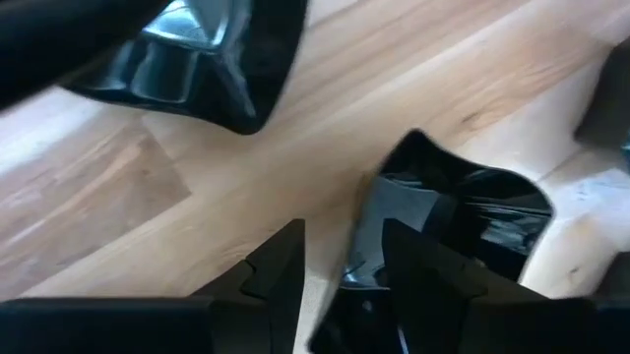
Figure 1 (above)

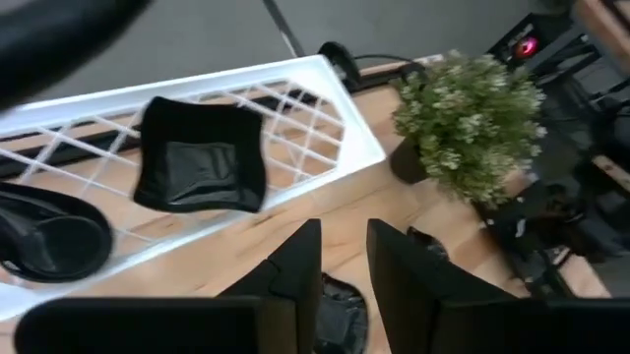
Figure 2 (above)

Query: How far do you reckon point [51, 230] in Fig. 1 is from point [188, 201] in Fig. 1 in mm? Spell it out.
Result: forty-two millimetres
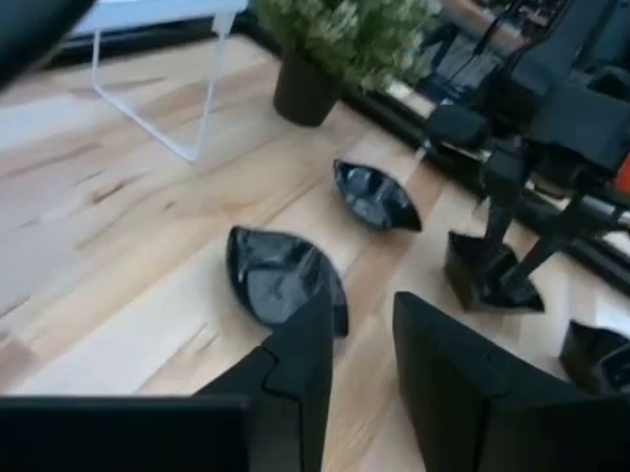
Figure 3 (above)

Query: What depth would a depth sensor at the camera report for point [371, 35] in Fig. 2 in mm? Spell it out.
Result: two thousand one hundred sixty-one millimetres
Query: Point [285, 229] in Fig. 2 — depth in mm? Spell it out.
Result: four hundred twenty-five millimetres
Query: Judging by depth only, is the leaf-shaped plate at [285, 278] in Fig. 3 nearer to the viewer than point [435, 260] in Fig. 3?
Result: yes
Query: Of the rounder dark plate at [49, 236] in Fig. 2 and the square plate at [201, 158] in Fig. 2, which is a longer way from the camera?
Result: the square plate
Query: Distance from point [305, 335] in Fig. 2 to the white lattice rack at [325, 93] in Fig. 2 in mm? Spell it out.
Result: three hundred eight millimetres
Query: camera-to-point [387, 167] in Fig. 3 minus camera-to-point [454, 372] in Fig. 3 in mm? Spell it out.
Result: four hundred forty-five millimetres
